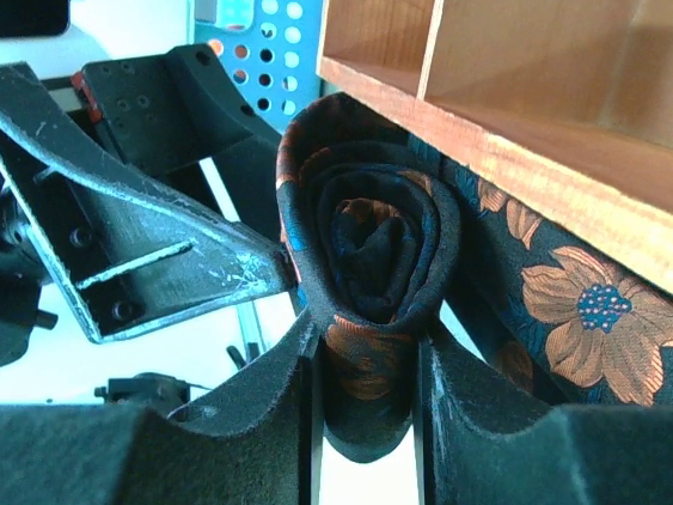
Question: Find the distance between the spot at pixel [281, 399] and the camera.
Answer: 3.1 in

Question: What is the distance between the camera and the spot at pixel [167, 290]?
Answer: 7.3 in

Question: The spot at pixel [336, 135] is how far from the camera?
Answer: 6.2 in

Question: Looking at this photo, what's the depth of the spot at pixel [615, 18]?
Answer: 4.1 in

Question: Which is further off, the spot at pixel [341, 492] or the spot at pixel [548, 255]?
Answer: the spot at pixel [341, 492]

